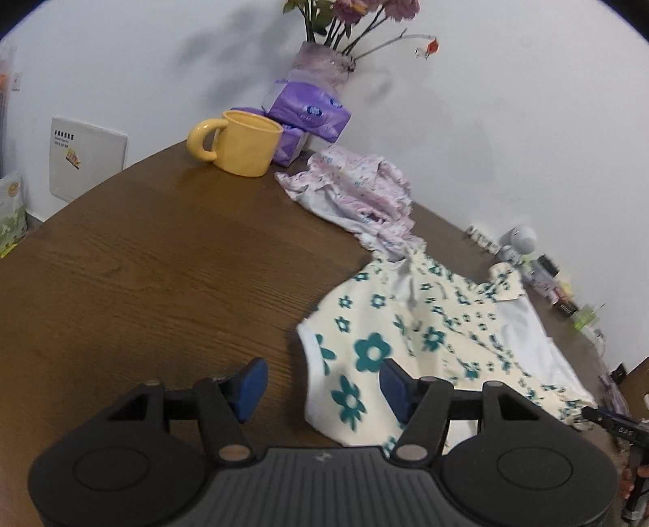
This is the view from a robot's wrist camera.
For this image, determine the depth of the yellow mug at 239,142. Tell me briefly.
Depth: 37.0 centimeters.
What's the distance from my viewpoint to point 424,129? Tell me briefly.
That's 63.0 centimeters.
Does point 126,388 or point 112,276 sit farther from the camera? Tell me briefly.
It would be point 112,276.
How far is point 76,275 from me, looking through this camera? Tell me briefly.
About 17.5 centimeters.
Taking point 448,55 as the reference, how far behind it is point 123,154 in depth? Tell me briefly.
Estimated 21.4 centimeters.
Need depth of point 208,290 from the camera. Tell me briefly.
The depth is 23.3 centimeters.
